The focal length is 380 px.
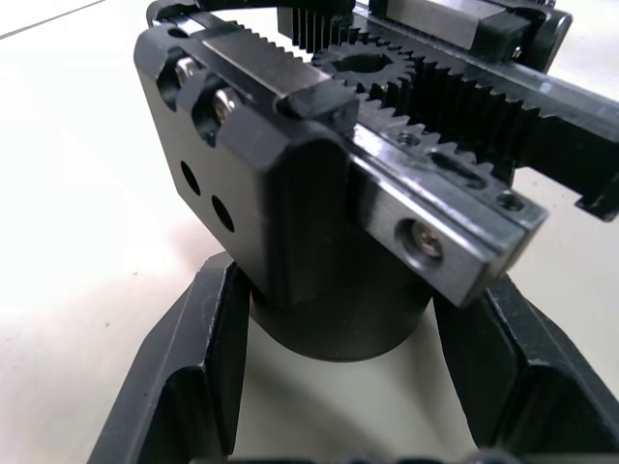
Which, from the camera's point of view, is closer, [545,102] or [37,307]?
[545,102]

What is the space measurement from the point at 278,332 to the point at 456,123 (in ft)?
0.19

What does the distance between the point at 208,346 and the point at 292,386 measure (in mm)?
37

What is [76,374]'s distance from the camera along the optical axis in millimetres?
88

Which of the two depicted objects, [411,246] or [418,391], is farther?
[418,391]

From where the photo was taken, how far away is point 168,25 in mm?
67

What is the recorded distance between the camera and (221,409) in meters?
0.06

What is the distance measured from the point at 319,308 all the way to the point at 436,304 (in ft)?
0.09

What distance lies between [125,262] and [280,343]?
52mm

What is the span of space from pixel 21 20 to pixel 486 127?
0.28m

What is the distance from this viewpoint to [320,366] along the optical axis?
0.305 ft

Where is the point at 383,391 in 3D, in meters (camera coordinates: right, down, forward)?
(0.018, 0.039, 0.090)

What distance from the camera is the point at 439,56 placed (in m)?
0.06

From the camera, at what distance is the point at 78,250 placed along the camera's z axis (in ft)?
0.36

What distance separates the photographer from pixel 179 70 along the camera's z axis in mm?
61

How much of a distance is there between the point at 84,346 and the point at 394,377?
76 millimetres

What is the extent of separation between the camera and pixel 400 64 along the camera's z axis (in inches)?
2.44

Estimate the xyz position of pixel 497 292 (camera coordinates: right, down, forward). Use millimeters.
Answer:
(34, 11, 68)

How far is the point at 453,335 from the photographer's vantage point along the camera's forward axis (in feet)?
0.26

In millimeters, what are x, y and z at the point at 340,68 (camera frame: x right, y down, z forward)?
(5, -27, 64)

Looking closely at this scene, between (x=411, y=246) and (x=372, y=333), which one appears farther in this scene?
(x=372, y=333)
